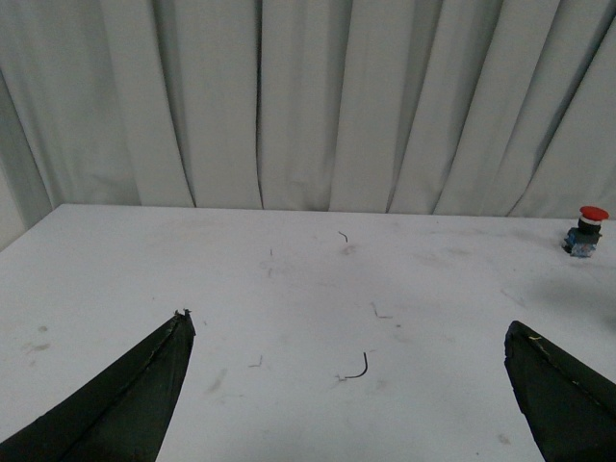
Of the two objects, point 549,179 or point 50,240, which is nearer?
point 50,240

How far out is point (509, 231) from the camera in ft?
2.21

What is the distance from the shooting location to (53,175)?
658mm

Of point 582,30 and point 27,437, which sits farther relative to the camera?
point 582,30

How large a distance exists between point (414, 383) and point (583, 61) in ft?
1.73

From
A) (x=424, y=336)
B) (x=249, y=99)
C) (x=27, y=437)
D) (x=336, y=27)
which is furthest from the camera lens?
(x=249, y=99)

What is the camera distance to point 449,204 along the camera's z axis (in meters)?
0.70

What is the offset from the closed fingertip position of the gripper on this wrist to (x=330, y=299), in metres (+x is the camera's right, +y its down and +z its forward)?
(0.019, 0.061, 0.399)

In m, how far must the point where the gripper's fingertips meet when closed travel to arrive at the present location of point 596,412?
0.06

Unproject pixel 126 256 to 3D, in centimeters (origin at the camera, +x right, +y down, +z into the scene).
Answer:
(-27.1, 3.0, 56.7)

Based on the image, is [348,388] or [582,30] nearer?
[348,388]

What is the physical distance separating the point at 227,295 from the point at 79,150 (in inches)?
14.76

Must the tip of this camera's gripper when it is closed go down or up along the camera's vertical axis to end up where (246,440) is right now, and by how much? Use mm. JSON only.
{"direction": "down", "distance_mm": 157}

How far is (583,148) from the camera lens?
2.045 feet

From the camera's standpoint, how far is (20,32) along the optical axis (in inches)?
20.78

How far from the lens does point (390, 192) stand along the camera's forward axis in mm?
684

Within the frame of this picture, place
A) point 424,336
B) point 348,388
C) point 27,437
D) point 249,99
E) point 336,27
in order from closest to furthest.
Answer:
point 27,437 → point 348,388 → point 424,336 → point 336,27 → point 249,99

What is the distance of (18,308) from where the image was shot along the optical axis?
0.47 meters

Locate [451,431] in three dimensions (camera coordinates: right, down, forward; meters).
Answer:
(0.131, 0.179, 0.349)

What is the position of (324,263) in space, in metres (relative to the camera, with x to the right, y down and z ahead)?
(0.023, 0.040, 0.570)

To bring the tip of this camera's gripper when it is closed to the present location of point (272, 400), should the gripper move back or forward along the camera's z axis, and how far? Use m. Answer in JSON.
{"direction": "forward", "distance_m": 0.267}

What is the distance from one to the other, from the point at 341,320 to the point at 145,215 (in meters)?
0.41

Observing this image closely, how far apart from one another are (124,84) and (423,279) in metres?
0.52

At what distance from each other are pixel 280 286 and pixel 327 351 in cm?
12.8

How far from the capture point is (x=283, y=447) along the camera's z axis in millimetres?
330

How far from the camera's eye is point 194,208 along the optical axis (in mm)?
699

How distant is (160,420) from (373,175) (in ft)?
1.97
